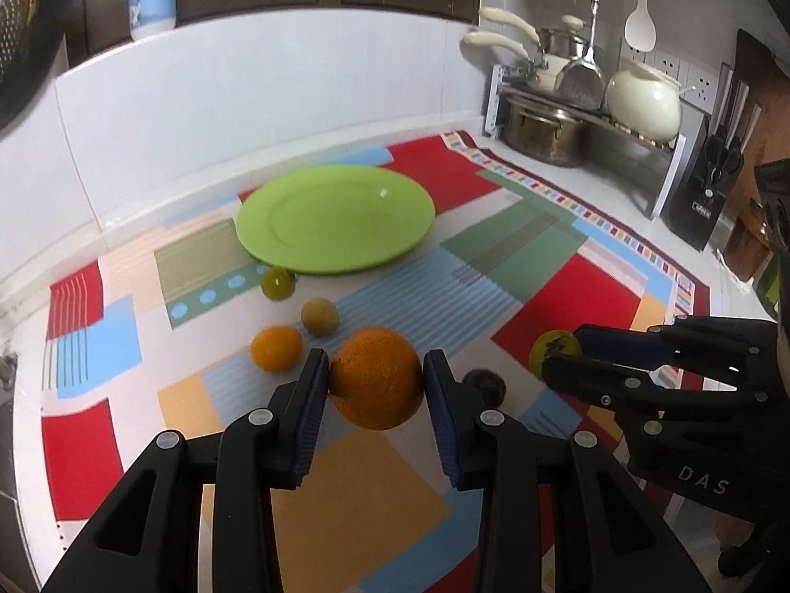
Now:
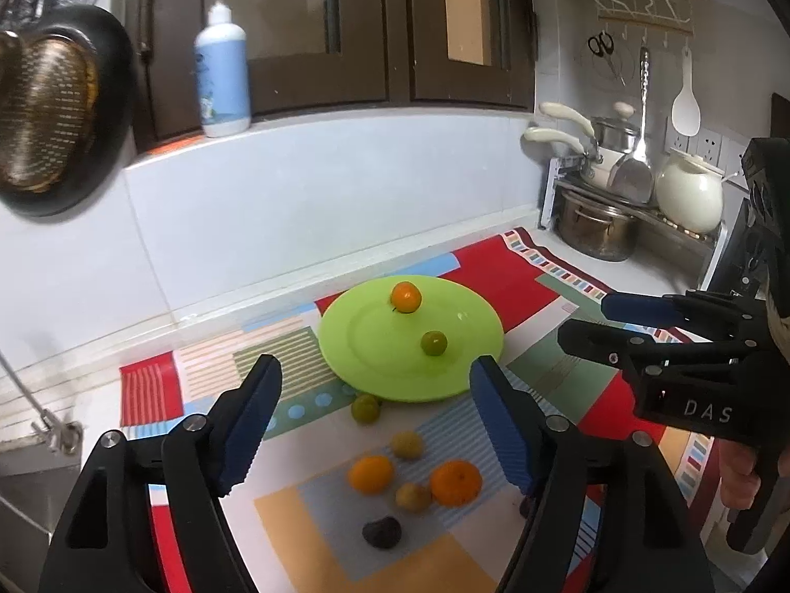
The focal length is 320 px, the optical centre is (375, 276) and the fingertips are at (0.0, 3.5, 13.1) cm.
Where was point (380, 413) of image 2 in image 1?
[294, 287]
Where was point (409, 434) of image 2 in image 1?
[320, 301]
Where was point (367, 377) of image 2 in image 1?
[281, 253]
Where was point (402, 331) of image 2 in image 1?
[324, 212]
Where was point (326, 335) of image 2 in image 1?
[245, 221]
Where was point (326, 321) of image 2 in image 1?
[245, 209]
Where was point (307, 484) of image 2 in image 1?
[212, 369]
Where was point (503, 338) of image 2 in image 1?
[435, 217]
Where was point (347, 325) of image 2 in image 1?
[268, 211]
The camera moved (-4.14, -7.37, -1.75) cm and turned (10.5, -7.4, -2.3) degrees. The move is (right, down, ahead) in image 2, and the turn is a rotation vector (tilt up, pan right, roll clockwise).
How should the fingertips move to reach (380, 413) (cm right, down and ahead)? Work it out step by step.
Match in image 1: (294, 287)
Lens distortion: too large to triangulate
Depth: about 28.4 cm
Right of the camera: about 0.4 cm
Down from the camera: about 13.0 cm
Offset = (right, down, depth) - fingertips = (0.4, 13.0, 28.4) - (0.0, 3.5, 13.1) = (0.4, 9.5, 15.3) cm
Between the fingers? no
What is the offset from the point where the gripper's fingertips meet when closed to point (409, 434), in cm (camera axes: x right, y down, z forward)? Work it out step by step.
Match in image 1: (320, 301)
Lens distortion: too large to triangulate
Depth: about 24.8 cm
Right of the camera: about 2.9 cm
Down from the camera: about 13.5 cm
Offset = (right, down, depth) - fingertips = (2.9, 13.5, 24.8) - (0.0, 3.5, 13.1) = (2.9, 10.0, 11.7) cm
Between the fingers? no
